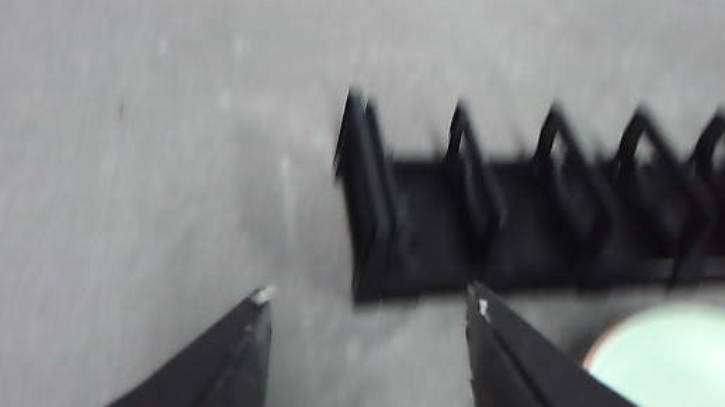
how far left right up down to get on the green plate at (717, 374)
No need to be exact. 22 cm to the right and 20 cm down, then it's aligned.
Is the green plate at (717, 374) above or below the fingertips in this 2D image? The green plate at (717, 374) appears below the fingertips in the 2D image.
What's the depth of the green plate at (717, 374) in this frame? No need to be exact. Maybe 41 cm.
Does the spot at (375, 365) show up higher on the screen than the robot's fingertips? No.
